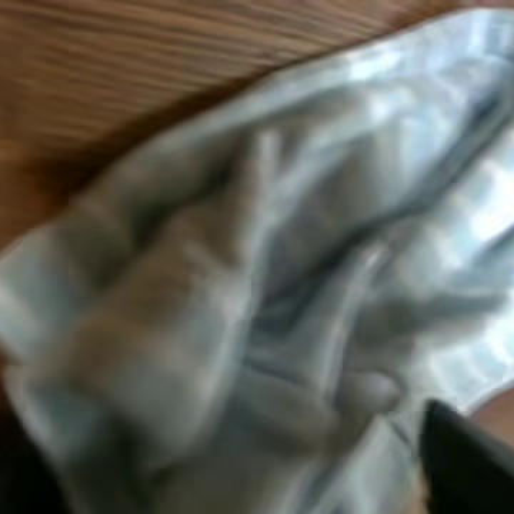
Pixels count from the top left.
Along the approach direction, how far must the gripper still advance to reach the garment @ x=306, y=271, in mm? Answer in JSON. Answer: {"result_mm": 32}
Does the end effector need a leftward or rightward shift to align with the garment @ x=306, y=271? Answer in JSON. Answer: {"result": "right"}
